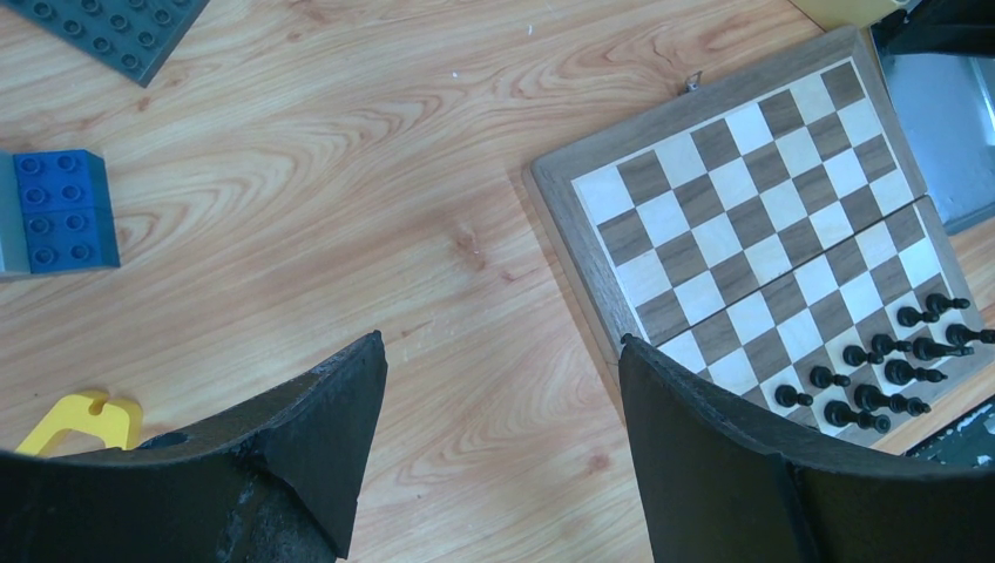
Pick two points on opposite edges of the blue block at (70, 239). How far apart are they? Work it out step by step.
Actual span: about 3.1 cm
Opposite edges: (68, 211), (74, 269)
Apparent span = sqrt((74 - 68)^2 + (269 - 211)^2) = 58 px
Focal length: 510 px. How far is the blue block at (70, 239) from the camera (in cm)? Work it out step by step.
Distance = focal length * actual span / apparent span = 510 * 3.1 / 58 = 27.3 cm
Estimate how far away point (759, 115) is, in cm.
36.0
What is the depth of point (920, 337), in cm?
38.1
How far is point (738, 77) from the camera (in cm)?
35.8
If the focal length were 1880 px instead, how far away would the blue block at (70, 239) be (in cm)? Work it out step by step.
Distance = focal length * actual span / apparent span = 1880 * 3.1 / 58 = 100.5 cm
